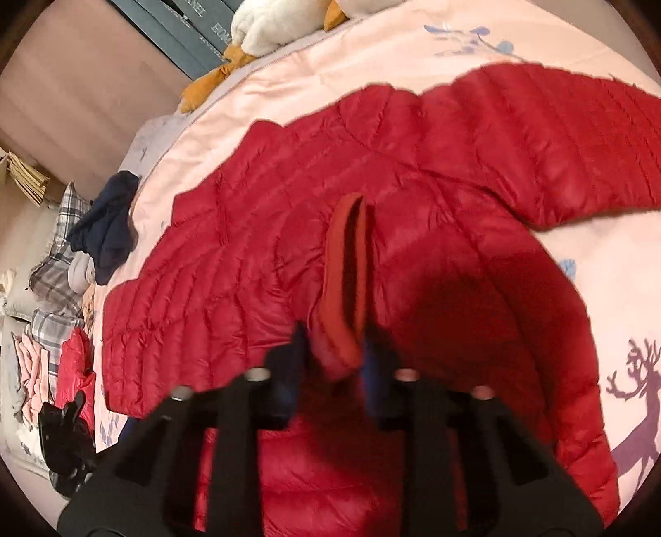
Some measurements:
The z-distance from the camera to pixel x=346, y=268 is 122 mm.
From the viewpoint of this photo, pixel x=405, y=295 is 113 mm away.
From where the picture was taken, pixel x=292, y=287 is about 148 mm away.
Pixel x=310, y=407 is at a depth of 109 mm.
The distance between the lens and pixel x=515, y=129 is 107 mm.
The segment joining pixel x=515, y=129 and pixel x=320, y=407 has a length of 188 mm.
The range from the camera to pixel x=391, y=329 is 110 mm.
